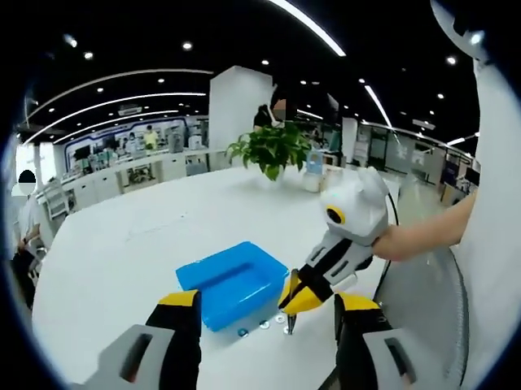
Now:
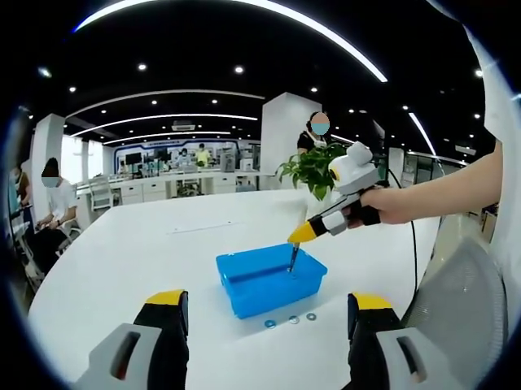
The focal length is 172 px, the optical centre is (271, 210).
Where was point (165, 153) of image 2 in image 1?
[113, 140]
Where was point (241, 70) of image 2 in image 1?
[189, 46]
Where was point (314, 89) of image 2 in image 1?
[265, 62]
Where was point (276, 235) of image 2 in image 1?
[231, 225]
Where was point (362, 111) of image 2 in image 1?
[315, 83]
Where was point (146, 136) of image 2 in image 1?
[94, 126]
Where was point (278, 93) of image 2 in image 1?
[226, 67]
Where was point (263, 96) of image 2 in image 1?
[211, 70]
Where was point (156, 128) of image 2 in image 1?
[103, 116]
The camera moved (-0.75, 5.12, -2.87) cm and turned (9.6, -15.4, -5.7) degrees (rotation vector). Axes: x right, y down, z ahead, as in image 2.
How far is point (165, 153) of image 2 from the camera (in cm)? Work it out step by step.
Match in image 1: (113, 140)
Lens distortion: too large to triangulate
Estimated depth: about 409.4 cm
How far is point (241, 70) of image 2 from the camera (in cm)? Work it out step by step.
Match in image 1: (189, 46)
Lens distortion: too large to triangulate
Estimated depth: about 195.6 cm
